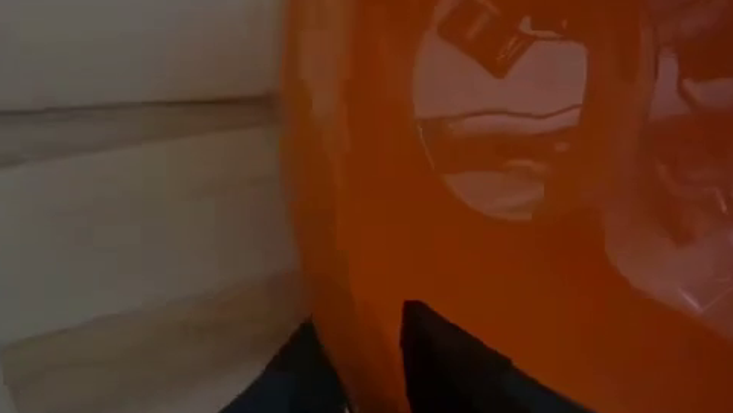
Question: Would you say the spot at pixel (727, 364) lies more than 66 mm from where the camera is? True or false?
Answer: True

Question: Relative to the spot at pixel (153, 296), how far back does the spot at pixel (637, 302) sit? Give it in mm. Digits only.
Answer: 38

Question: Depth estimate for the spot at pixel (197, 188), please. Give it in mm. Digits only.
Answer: 136

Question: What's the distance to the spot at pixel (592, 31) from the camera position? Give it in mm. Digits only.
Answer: 162

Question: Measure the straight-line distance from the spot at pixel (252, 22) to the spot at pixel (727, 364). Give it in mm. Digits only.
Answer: 186

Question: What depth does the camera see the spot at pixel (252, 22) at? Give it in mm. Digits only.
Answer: 143

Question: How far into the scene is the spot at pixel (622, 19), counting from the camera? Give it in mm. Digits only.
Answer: 164

